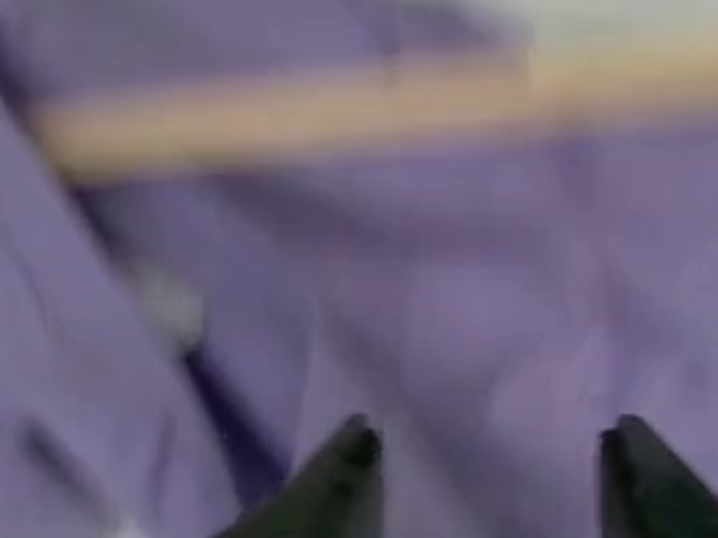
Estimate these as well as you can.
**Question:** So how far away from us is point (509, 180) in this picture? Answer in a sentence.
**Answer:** The range from the camera to point (509, 180) is 30.5 centimetres.

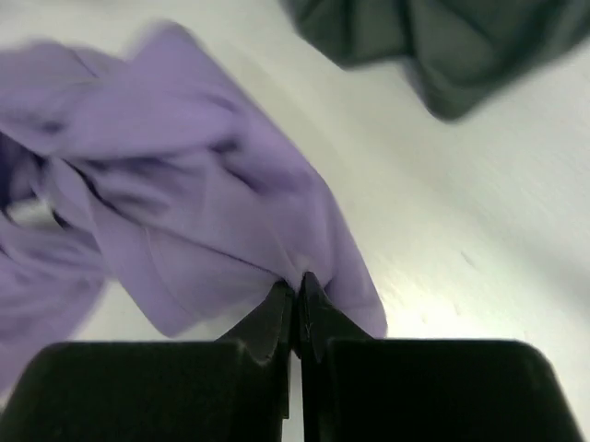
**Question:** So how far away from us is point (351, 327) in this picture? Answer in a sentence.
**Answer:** The range from the camera to point (351, 327) is 8.8 centimetres.

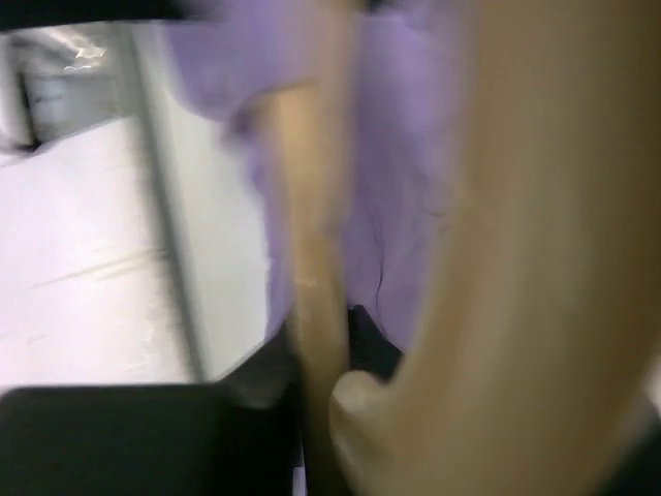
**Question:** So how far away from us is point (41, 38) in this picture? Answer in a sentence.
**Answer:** The range from the camera to point (41, 38) is 36.0 centimetres.

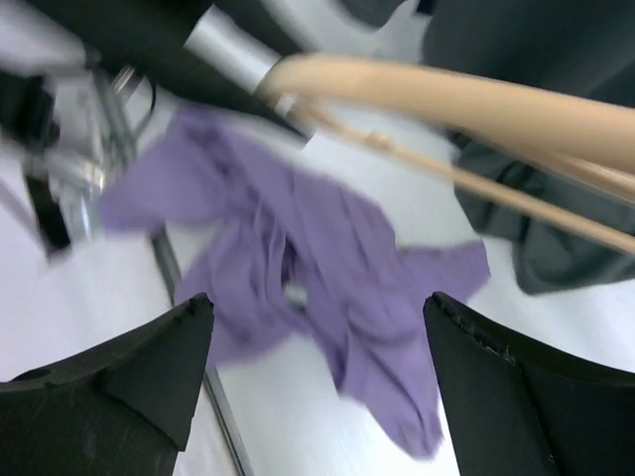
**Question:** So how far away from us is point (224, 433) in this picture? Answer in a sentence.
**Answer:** The range from the camera to point (224, 433) is 40.8 centimetres.

